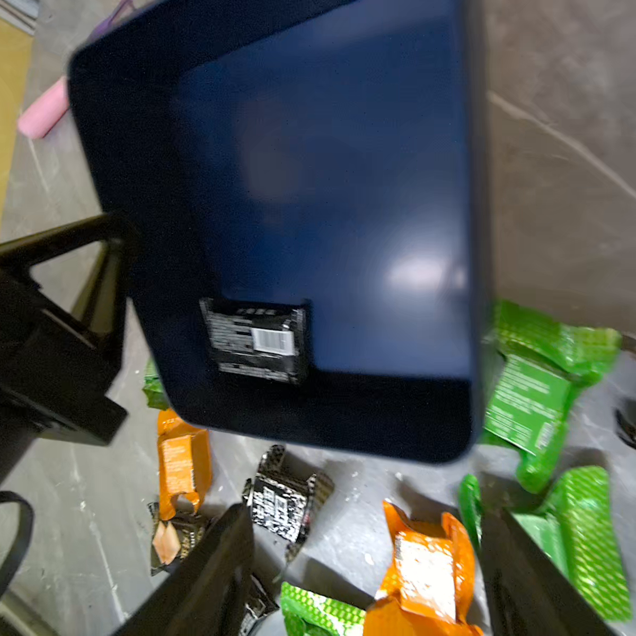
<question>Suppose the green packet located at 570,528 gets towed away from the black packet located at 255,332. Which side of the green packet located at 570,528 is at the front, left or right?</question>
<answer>Right.</answer>
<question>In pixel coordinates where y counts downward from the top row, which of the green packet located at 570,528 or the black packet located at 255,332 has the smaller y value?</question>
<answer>The black packet.</answer>
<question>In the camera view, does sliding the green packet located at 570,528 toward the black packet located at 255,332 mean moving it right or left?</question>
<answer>Left.</answer>
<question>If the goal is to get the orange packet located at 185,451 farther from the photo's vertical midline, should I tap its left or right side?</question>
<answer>Right.</answer>
